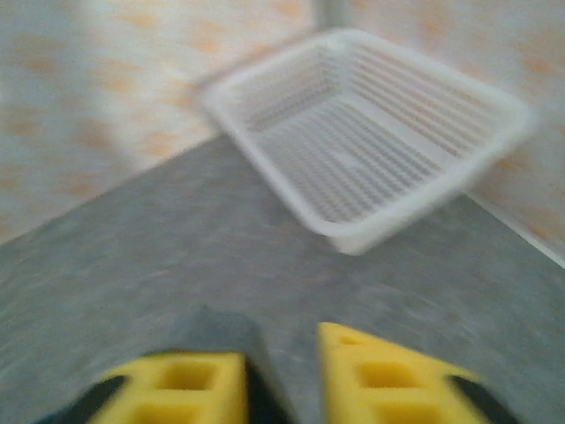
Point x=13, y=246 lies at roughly 21 in from the camera.
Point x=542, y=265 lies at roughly 14 in from the camera.
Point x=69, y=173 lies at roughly 21 in from the camera.
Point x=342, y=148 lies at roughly 20 in from the camera.
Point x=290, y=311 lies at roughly 15 in from the camera.
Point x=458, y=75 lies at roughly 16 in from the camera.
